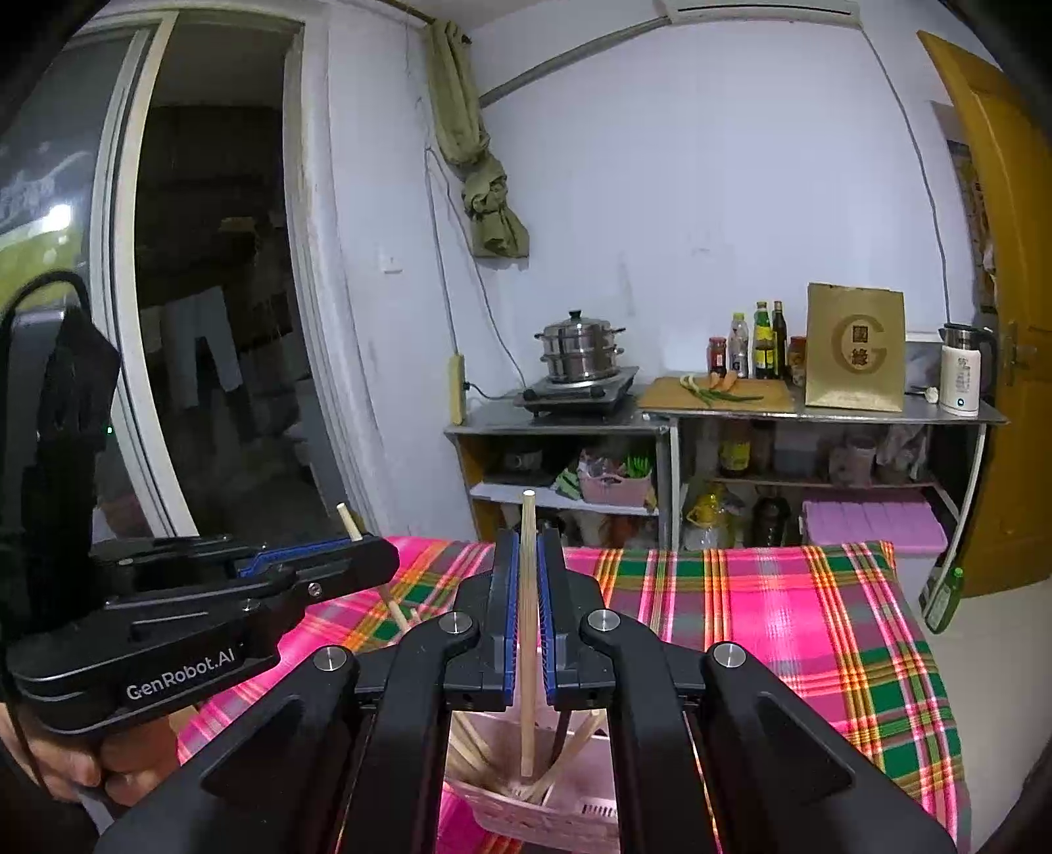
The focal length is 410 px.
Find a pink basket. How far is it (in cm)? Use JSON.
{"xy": [615, 491], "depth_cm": 118.2}
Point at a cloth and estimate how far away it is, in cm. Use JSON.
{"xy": [827, 618], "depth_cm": 31.4}
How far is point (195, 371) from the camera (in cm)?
190.9
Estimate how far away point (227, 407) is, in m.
2.158
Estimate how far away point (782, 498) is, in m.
1.257
